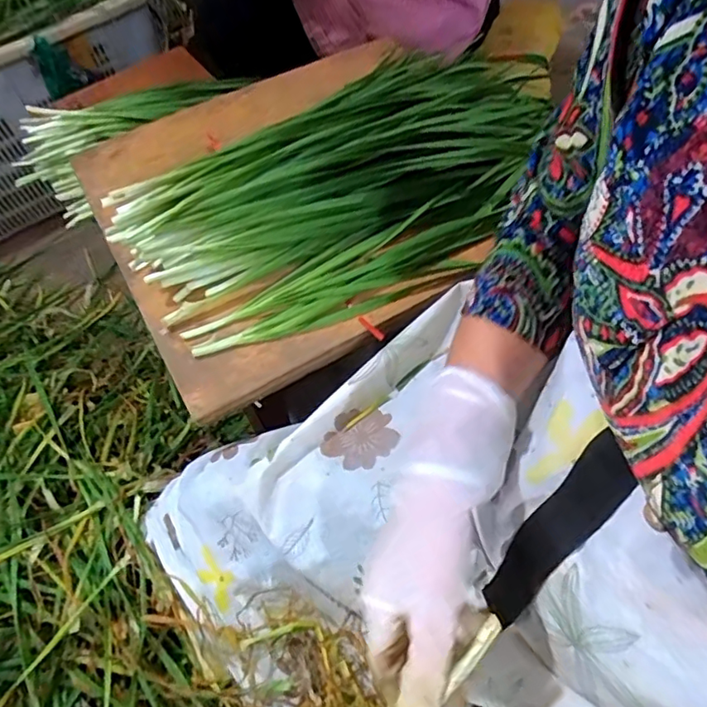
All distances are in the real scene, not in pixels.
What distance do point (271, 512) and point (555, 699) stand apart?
0.236m

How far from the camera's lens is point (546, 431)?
331mm

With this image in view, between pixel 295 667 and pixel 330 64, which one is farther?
pixel 330 64

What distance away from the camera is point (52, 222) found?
45.39 inches

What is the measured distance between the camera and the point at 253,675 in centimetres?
49.4

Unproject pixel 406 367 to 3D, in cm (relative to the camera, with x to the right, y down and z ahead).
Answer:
(4.7, 1.2, 49.1)

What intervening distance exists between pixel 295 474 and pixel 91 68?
927 mm

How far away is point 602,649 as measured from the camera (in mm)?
304

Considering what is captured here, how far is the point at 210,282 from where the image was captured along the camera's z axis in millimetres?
524

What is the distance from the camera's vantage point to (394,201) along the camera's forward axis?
541mm

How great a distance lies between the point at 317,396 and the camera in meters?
0.791

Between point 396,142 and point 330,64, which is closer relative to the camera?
point 396,142

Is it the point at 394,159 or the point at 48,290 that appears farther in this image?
the point at 48,290

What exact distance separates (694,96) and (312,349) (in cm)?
36.1

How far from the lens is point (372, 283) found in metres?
0.525

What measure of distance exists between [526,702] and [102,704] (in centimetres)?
56.2

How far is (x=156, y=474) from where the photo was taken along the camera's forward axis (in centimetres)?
73.0

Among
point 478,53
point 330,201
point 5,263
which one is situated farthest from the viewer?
point 5,263

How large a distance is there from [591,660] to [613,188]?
0.260 m

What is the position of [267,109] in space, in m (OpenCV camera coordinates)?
(-0.102, -0.289, 0.659)

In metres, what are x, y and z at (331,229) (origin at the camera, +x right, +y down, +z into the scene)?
(-0.021, -0.118, 0.530)

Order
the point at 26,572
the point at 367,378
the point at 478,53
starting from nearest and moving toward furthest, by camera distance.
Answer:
1. the point at 367,378
2. the point at 26,572
3. the point at 478,53

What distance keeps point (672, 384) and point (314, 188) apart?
0.377 meters
